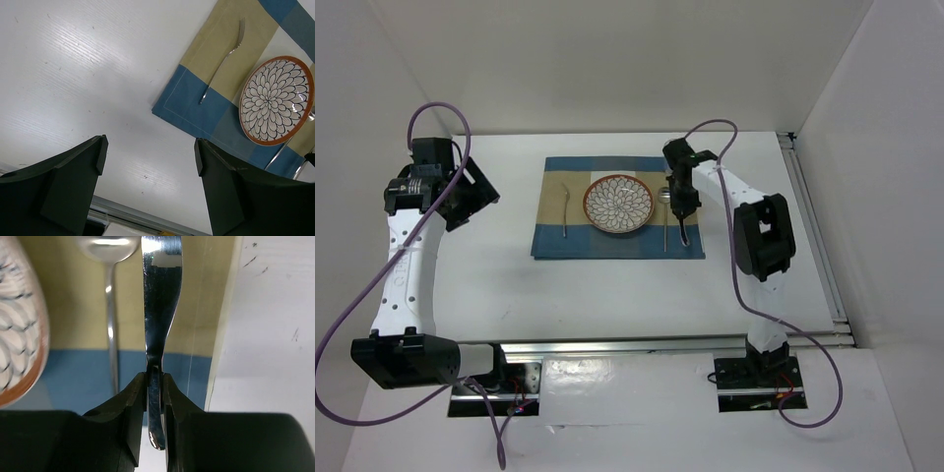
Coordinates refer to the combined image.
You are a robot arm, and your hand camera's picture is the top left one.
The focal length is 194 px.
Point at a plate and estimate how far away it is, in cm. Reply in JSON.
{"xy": [275, 101], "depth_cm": 46.5}
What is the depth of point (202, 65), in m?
0.399
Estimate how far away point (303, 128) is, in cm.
51.9
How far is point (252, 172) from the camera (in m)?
0.080
